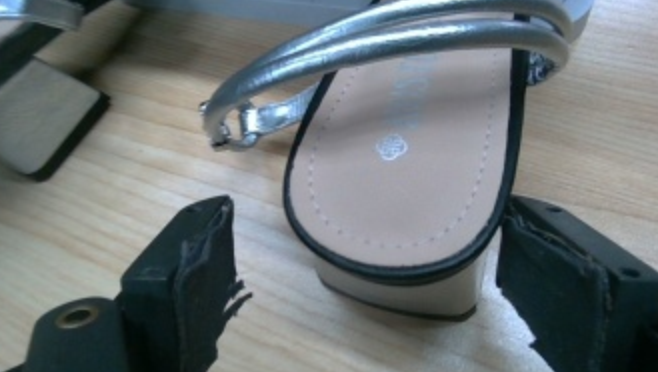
- Please determine whether the surface at column 45, row 263 is closer to the camera than the surface at column 561, row 281.
(1) Yes
(2) No
- (2)
- depth from camera for the surface at column 89, row 317
(1) 21.5 centimetres
(2) 11.8 centimetres
(3) 6.5 centimetres
- (3)
- Which one's further back, the surface at column 649, row 331 or the surface at column 449, row 135?
(1) the surface at column 449, row 135
(2) the surface at column 649, row 331
- (1)
- What's the range from the camera to the surface at column 373, row 19?
(1) 4.4 centimetres
(2) 19.4 centimetres
(3) 9.3 centimetres
(4) 2.1 centimetres
- (3)
- In this picture, how far from the camera is the surface at column 415, row 247?
(1) 18.0 centimetres
(2) 9.1 centimetres
- (2)
- Determine the distance from the surface at column 45, row 263 to the surface at column 449, row 135.
(1) 6.8 centimetres
(2) 16.1 centimetres
(3) 10.5 centimetres
- (2)
- distance the surface at column 373, row 19 and the surface at column 89, row 317
(1) 2.8 centimetres
(2) 5.5 centimetres
(3) 7.7 centimetres
(4) 3.9 centimetres
- (3)
